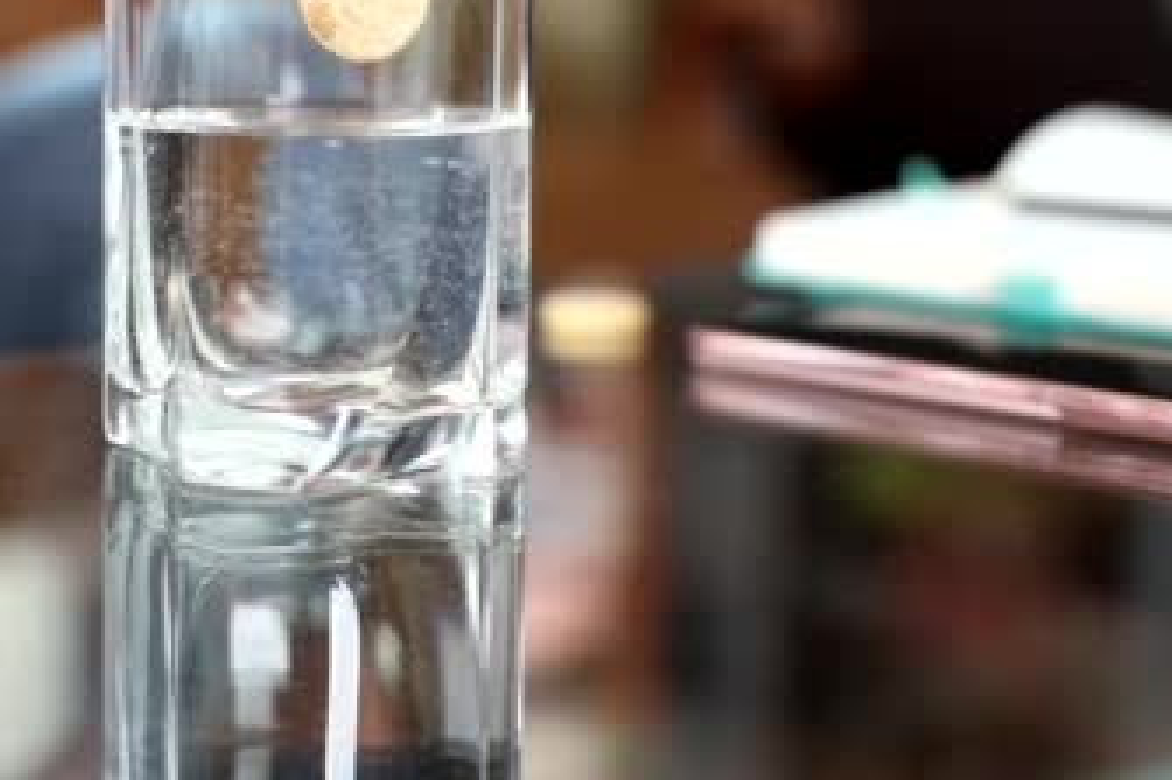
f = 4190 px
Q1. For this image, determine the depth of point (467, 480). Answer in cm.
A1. 79.8 cm or so.

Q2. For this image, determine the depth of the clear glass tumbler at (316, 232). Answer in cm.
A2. 75.8 cm or so.

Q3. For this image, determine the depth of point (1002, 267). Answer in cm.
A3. 94.1 cm or so.

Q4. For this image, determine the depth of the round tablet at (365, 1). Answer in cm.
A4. 76.0 cm or so.

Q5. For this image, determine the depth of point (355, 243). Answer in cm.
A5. 75.9 cm or so.

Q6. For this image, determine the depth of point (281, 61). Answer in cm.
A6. 77.5 cm or so.

